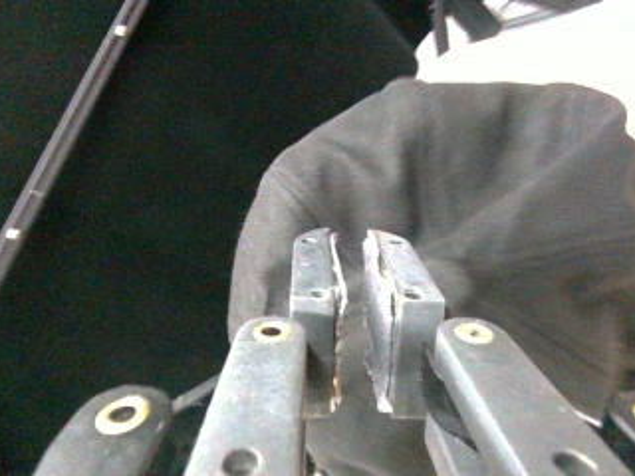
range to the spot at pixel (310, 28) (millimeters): 1229
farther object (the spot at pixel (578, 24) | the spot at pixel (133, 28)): spot at pixel (133, 28)
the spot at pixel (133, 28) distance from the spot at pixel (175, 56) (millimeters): 110
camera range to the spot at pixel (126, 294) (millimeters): 1141
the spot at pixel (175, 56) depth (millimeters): 1075
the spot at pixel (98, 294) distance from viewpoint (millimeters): 1111
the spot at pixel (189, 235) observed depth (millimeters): 1182
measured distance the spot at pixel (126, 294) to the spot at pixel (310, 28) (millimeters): 902
